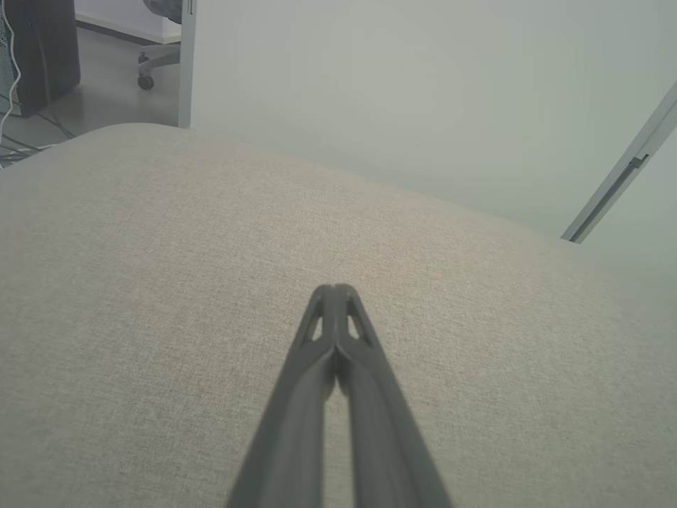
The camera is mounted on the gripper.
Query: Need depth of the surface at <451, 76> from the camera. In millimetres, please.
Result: I'd say 728 mm.
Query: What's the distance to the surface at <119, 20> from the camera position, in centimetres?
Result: About 259.8 cm.
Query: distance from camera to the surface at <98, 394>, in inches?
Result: I'd say 7.2 in.
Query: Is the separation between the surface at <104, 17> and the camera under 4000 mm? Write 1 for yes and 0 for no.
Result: 1
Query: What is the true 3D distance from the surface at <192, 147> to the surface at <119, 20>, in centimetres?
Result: Just about 305.2 cm.
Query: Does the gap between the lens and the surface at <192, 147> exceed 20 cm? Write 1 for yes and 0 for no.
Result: 1
